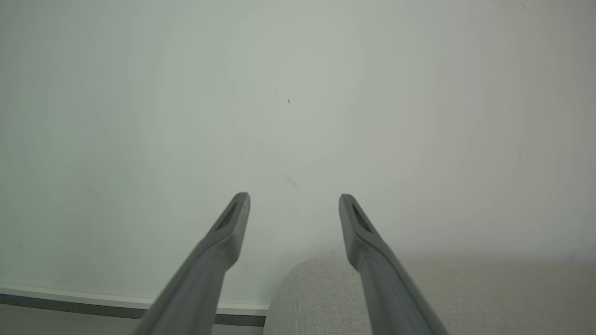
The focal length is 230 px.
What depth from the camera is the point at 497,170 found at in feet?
1.666

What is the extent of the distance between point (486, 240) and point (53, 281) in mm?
1125

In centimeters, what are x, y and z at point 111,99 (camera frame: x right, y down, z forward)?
(-34.9, -16.6, 41.8)

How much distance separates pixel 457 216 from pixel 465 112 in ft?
0.815

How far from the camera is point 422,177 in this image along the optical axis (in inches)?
20.04

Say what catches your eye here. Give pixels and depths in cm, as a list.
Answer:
- pale wall (298,93): 43.6 cm

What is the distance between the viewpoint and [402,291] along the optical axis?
0.203ft

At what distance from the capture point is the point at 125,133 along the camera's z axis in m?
0.440

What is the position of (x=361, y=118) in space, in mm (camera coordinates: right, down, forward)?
(133, -139, 458)

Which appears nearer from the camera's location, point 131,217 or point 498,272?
point 498,272

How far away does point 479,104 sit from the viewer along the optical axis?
454mm

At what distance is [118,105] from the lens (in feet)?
1.388

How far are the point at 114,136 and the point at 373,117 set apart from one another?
1.705 feet

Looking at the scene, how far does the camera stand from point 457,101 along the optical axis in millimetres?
451

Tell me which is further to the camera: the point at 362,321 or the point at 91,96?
the point at 91,96

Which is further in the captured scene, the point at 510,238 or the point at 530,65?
the point at 510,238

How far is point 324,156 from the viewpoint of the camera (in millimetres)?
483

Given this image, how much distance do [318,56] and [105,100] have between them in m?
0.410
